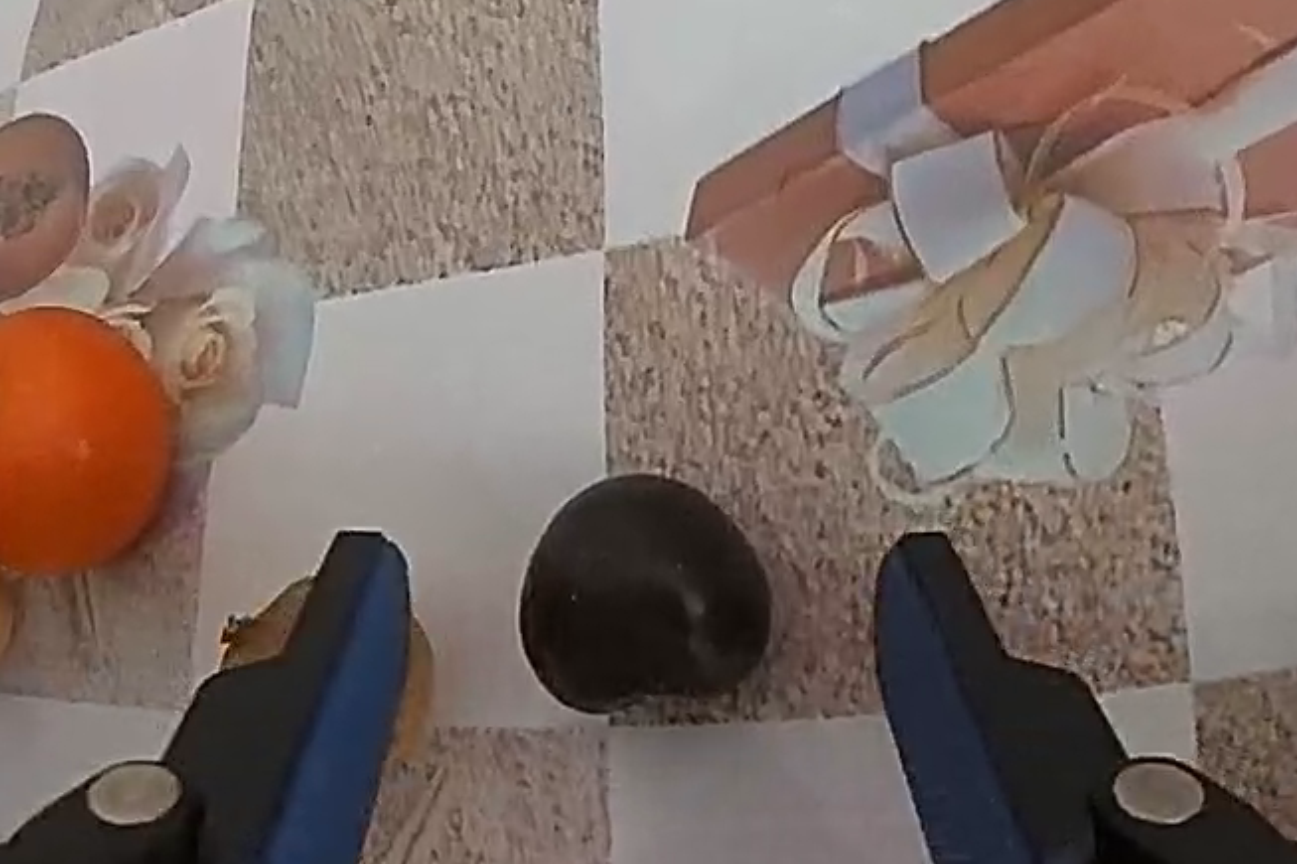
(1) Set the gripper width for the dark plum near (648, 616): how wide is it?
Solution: Approx. 0.027 meters
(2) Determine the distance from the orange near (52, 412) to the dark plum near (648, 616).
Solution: Approx. 0.089 meters
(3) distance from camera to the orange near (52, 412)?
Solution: Approx. 0.154 meters
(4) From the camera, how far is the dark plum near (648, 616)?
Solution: Approx. 0.121 meters
